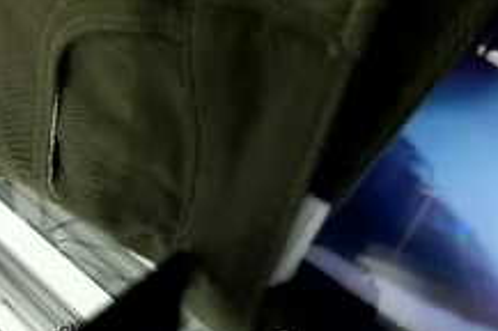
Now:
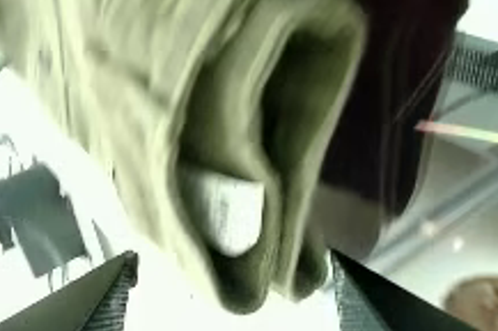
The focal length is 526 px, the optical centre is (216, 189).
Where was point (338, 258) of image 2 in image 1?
on the gripper
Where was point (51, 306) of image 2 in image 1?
on the gripper
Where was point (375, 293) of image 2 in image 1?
on the gripper
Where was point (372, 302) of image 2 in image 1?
on the gripper
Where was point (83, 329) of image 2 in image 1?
on the gripper
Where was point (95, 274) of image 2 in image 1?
on the gripper
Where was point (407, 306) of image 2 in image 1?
on the gripper
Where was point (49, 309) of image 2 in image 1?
on the gripper
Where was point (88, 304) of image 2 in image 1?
on the gripper
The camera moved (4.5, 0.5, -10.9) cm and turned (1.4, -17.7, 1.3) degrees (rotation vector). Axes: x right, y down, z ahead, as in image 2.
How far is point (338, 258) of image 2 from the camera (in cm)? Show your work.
Same point in image 1: it moves with the camera, so can't triangulate
Depth by eye ≈ 15.8 cm
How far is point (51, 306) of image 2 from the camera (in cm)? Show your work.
Same point in image 1: it moves with the camera, so can't triangulate
Depth by eye ≈ 12.2 cm
